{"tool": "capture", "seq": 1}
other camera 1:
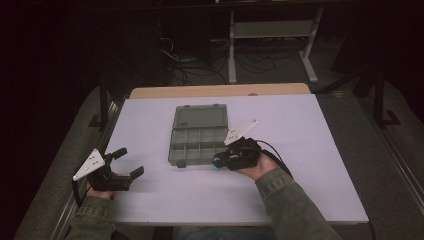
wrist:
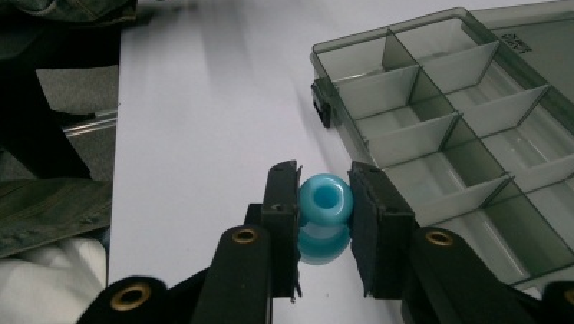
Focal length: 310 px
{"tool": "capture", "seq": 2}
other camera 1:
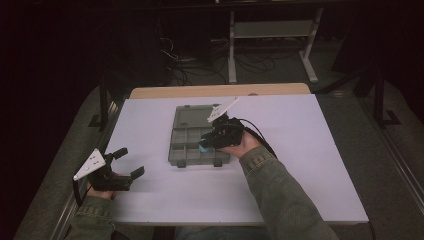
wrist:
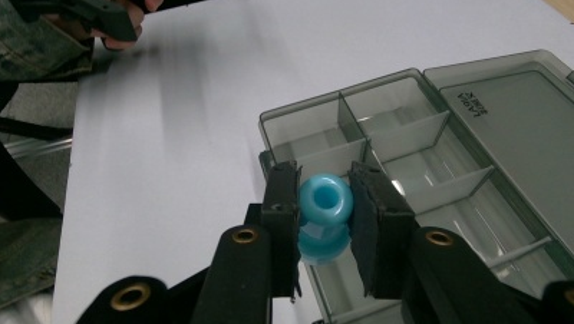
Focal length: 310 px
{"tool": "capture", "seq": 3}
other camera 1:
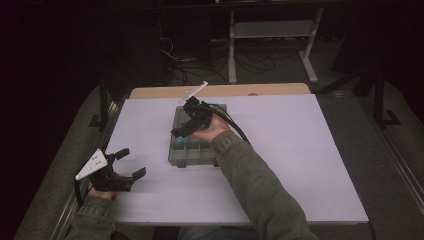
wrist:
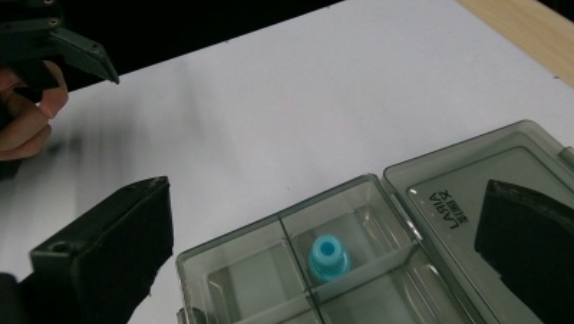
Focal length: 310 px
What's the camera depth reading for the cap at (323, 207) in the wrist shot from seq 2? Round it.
About 4 inches from the camera.
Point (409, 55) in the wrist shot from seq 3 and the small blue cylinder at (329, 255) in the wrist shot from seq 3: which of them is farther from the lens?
Point (409, 55) in the wrist shot from seq 3 is more distant.
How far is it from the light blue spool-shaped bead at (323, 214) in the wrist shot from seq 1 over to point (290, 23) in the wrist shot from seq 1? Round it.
Looks like 11 inches.
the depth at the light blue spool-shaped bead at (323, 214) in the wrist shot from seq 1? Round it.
Estimated at 4 inches.
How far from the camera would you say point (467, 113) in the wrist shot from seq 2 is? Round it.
I'd say 10 inches.
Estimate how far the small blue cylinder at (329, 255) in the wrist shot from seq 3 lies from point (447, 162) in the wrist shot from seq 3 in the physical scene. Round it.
About 4 inches, straight-line.
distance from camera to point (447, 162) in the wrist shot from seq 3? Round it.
That's 8 inches.
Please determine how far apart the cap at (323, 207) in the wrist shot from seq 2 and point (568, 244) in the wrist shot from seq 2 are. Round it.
Approximately 8 inches.
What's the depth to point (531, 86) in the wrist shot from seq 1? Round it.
I'd estimate 8 inches.
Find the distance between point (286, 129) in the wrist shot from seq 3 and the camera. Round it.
Close to 11 inches.
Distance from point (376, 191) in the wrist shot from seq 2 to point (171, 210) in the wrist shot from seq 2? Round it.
Close to 8 inches.
